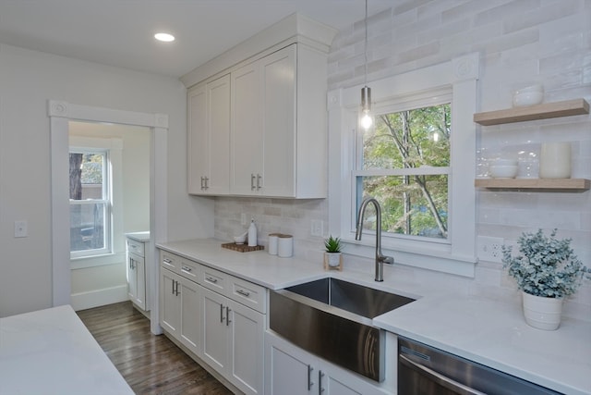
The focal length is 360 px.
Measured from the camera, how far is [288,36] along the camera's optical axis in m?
2.37

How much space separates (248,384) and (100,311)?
9.03ft

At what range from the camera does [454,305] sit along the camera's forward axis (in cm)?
168

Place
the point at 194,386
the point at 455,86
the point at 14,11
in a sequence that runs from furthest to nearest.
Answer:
1. the point at 194,386
2. the point at 14,11
3. the point at 455,86

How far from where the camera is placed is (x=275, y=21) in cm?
236

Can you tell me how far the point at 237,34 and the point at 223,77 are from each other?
55 centimetres

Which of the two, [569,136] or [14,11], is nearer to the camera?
[569,136]

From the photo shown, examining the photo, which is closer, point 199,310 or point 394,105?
point 394,105

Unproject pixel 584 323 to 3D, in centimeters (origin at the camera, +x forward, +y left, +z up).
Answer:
(148, -120, -52)

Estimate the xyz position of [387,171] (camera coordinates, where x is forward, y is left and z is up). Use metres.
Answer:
(2.25, -0.58, 0.16)

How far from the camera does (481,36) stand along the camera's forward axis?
1.79m

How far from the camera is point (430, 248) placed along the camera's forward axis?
80.7 inches

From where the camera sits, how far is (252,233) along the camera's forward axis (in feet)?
10.2

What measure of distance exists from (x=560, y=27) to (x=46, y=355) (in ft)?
7.84

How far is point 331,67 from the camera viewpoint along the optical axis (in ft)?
8.27

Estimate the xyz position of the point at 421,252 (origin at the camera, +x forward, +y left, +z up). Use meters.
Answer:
(2.00, -0.71, -0.31)

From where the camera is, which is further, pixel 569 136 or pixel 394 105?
pixel 394 105

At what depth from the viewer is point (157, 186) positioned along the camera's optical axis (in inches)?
136

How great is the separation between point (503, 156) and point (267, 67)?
168 centimetres

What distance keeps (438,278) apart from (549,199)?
2.20 feet

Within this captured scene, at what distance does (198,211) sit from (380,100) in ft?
7.55

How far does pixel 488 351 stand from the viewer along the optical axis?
1.22 meters

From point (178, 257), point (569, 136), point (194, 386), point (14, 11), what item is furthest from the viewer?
point (178, 257)
